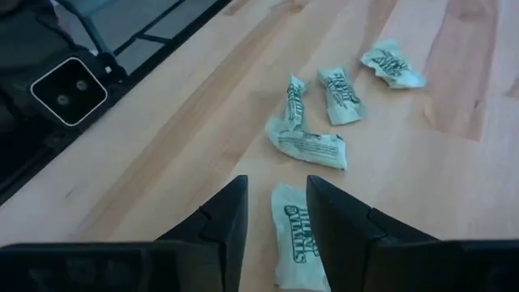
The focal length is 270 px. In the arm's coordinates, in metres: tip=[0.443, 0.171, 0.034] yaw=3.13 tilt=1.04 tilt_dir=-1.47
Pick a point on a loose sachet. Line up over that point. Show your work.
Loose sachet: at (296, 238)
Spot straight below the gripper: (291, 225)
Offset right in the image ≈ 0.002 m
Offset up in the image ≈ -0.006 m
Image right, in the arm's axes = (cos(yaw), sin(yaw)) = (cos(3.13), sin(3.13)) = (-1.000, 0.012)
Image up, in the arm's axes = (-sin(yaw), cos(yaw)) = (-0.012, -1.000)
Move = offset right · image right + offset up · image up = 0.002 · (-1.000, 0.012) + (-0.006) · (-0.012, -1.000) = (-0.002, 0.006) m
Goal = tip + move = (0.443, 0.171) + (-0.002, 0.006) = (0.441, 0.177) m
Distance to move = √((-0.002)² + 0.006²) = 0.006 m
Lined up to begin with (within 0.02 m)? 0.006 < 0.02, so yes
